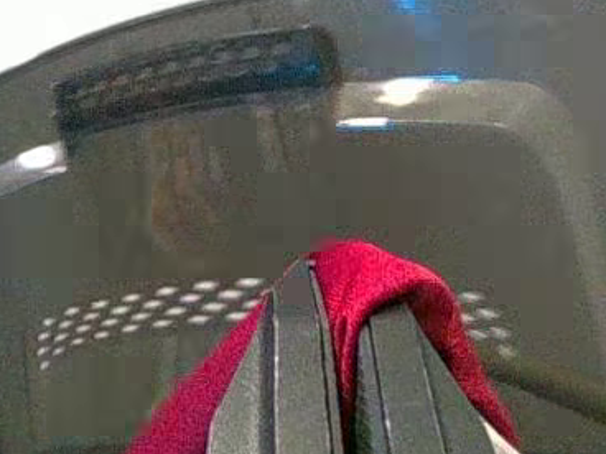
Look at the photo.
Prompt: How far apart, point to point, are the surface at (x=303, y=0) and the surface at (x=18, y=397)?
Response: The distance of the surface at (x=303, y=0) from the surface at (x=18, y=397) is about 30.3 cm.

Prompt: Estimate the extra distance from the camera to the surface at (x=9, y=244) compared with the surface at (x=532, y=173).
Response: Behind the surface at (x=532, y=173), at a greater camera distance, sits the surface at (x=9, y=244), by 11.0 cm.

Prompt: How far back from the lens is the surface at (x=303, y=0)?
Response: The surface at (x=303, y=0) sits 30.0 cm from the camera.

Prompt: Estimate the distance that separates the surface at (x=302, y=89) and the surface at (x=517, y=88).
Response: Straight-line distance, the surface at (x=302, y=89) to the surface at (x=517, y=88): 9.5 cm.

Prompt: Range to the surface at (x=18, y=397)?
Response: Looking through the camera, the surface at (x=18, y=397) is about 41.8 cm away.

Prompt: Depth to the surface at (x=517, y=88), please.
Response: In this image, the depth of the surface at (x=517, y=88) is roughly 28.7 cm.

